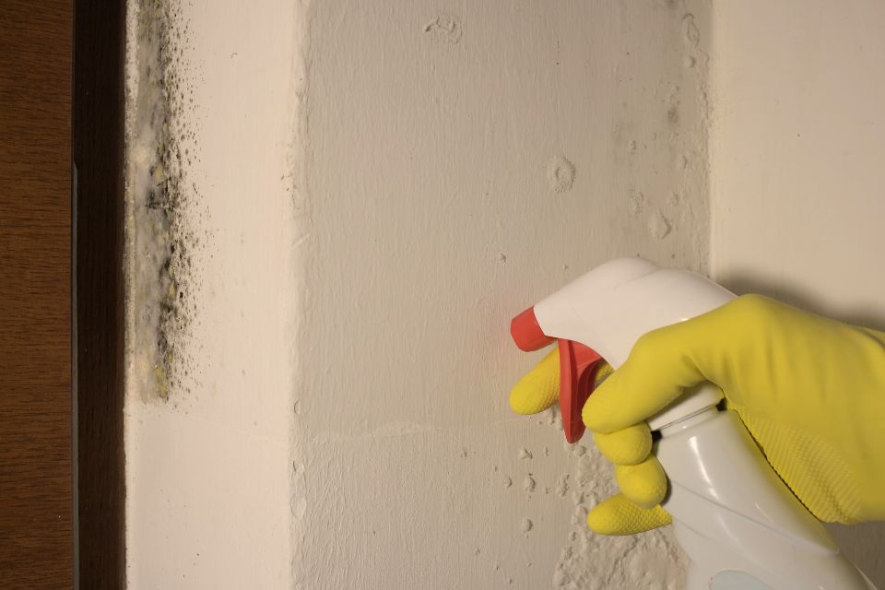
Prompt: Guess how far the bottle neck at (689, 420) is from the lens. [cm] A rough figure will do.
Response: 49 cm.

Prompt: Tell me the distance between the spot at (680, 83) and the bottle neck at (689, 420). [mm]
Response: My estimate is 252 mm.

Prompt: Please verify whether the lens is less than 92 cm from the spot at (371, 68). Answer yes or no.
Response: Yes.

